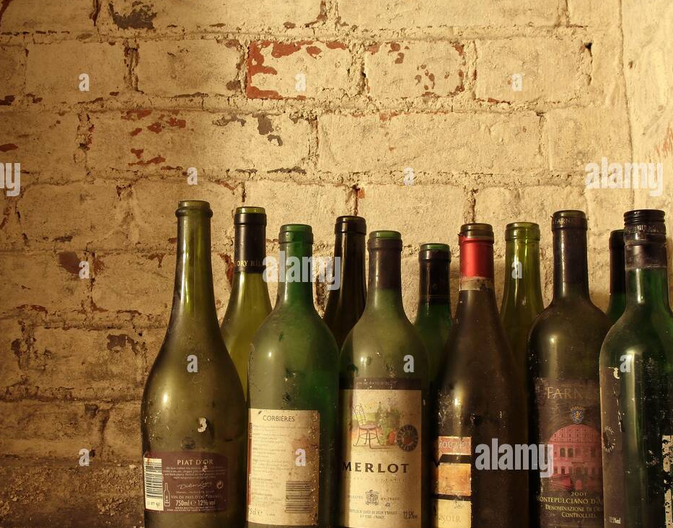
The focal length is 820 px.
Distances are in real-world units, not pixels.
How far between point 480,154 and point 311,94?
0.94 ft

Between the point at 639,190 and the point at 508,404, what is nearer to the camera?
the point at 508,404

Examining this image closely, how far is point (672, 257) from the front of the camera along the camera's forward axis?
3.70ft

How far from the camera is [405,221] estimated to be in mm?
1312

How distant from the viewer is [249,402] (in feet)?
3.45

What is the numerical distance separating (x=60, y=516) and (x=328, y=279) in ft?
1.84

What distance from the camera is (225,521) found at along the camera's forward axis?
3.40 ft

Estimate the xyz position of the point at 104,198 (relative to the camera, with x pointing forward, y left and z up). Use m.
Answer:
(1.32, 0.38, 0.11)

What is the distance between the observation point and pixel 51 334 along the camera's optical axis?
4.25 ft

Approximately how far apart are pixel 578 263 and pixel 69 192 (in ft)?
2.60

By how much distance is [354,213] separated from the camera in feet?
4.32

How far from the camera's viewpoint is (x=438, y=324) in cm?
121

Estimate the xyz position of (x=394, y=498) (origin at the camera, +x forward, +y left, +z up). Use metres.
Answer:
(1.00, -0.07, -0.29)

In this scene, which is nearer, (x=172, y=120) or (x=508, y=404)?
(x=508, y=404)

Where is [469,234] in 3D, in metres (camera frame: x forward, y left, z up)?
(1.07, -0.17, 0.04)

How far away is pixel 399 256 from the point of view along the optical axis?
3.53 ft

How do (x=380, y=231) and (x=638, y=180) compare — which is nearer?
(x=380, y=231)

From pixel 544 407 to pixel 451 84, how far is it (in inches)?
22.2

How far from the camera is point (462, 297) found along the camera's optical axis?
109cm

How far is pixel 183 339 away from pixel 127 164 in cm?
37

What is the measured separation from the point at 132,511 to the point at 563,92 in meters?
0.95
